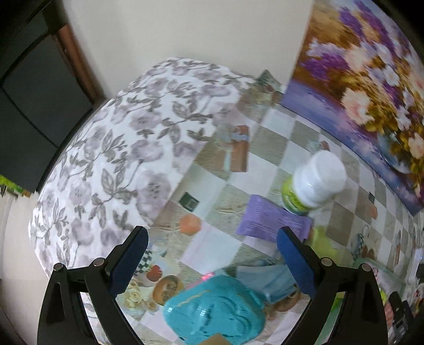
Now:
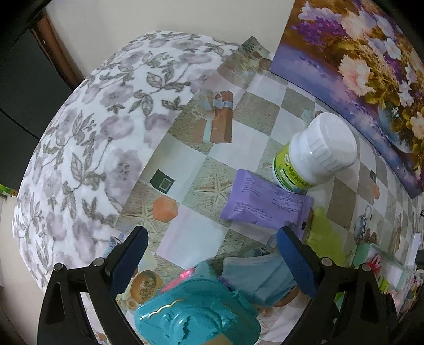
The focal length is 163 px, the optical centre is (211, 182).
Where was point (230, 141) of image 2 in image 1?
[245, 170]
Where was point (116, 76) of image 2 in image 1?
[144, 101]
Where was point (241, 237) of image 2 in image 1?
[252, 250]
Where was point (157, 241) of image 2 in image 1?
[181, 251]
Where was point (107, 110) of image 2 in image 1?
[137, 133]
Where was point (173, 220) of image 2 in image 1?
[197, 234]
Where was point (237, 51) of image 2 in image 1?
[252, 85]
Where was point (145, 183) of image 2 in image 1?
[174, 202]
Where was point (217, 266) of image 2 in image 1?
[231, 273]
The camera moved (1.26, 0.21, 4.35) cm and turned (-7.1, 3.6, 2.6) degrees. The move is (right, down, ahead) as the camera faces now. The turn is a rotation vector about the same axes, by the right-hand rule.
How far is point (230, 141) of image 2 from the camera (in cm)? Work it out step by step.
Same point in image 1: (245, 170)
Lens distortion: small
Without the rotation = (245, 170) rotated by (7.1, -3.6, -2.6) degrees = (234, 148)
Parallax in y = 148 − 141 = 7 px, too small to triangulate
Estimated depth ≈ 20.7 cm
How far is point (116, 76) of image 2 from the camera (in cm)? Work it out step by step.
Same point in image 1: (144, 101)
Lens distortion: too large to triangulate
Estimated depth ≈ 24.2 cm
